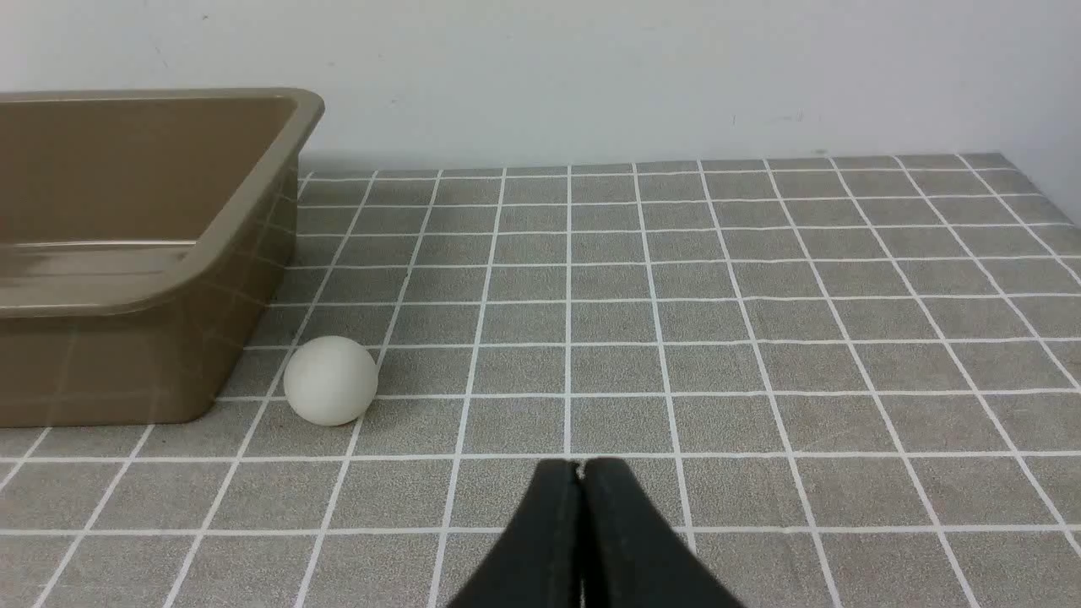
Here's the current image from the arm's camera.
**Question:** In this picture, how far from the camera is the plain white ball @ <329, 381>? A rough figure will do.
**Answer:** The plain white ball @ <329, 381> sits about 33 centimetres away.

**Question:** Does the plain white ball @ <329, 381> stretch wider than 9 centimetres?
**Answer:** no

